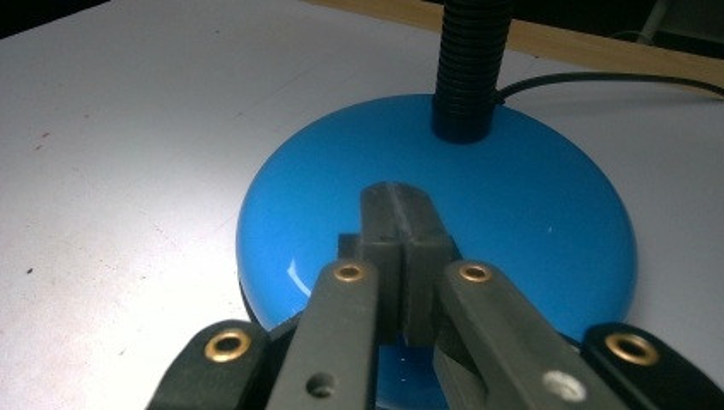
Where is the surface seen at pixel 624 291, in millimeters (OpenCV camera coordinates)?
(75, 25, 105)

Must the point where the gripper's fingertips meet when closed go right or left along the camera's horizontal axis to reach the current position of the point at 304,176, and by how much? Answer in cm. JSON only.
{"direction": "left", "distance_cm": 3.0}

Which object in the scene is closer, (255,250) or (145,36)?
(255,250)

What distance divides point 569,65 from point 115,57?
326 millimetres

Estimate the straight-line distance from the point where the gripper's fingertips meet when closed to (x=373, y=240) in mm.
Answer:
37

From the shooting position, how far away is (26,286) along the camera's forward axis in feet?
0.475

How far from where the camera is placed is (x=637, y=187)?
6.32 inches

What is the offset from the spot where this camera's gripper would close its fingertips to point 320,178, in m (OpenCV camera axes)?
(-0.024, -0.016, 0.027)

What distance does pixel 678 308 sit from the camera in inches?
4.84

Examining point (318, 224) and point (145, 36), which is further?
point (145, 36)

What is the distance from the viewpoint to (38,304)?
0.456 feet

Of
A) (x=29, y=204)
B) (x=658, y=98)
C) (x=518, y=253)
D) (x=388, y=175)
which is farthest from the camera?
(x=658, y=98)

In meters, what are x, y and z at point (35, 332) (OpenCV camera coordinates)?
(-0.116, 0.046, 0.132)

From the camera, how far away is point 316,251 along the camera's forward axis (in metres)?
0.117

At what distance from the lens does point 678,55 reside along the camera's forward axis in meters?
0.270

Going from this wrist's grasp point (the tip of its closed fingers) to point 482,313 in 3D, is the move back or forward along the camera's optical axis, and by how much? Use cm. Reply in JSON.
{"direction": "back", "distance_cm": 5.7}

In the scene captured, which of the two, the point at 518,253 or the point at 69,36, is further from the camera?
the point at 69,36

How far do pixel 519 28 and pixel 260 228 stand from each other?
0.970 ft

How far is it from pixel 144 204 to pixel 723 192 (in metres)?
0.254

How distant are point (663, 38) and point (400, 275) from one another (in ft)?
4.981

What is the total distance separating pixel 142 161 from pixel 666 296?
9.30 inches

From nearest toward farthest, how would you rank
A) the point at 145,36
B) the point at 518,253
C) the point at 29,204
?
the point at 518,253 < the point at 29,204 < the point at 145,36

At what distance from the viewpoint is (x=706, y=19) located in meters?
1.084

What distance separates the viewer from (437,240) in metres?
0.073

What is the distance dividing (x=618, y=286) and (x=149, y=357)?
14.8 cm

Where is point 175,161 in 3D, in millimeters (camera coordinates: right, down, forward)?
(-97, -23, 193)

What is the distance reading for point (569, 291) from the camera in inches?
4.04
